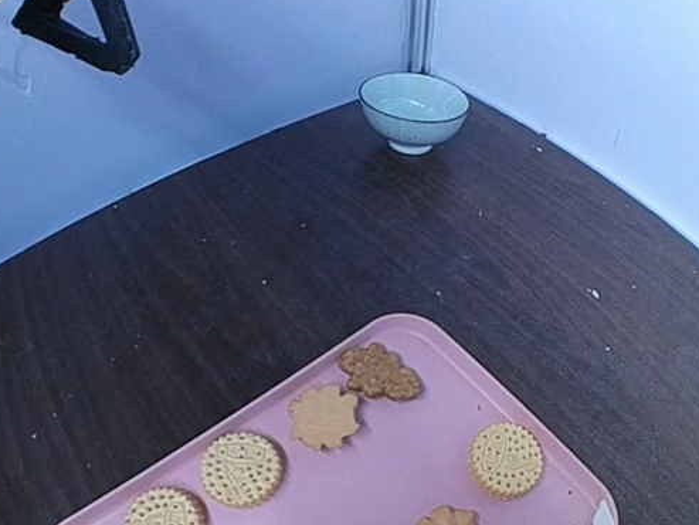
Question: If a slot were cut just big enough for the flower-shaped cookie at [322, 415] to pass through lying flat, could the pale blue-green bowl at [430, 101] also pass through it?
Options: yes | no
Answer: no

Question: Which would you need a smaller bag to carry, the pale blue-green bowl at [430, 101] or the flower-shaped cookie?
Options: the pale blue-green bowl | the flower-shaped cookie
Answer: the flower-shaped cookie

